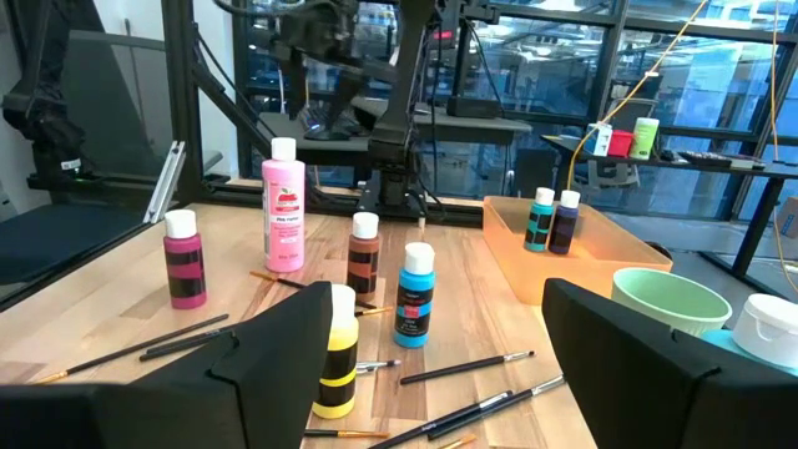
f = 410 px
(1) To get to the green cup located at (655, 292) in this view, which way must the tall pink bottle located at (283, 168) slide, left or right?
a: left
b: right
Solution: b: right
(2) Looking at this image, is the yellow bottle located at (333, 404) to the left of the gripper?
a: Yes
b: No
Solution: a: Yes
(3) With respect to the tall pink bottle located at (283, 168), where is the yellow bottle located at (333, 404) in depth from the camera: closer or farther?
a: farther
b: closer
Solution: b: closer
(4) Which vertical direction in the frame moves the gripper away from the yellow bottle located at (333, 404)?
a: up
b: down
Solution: a: up
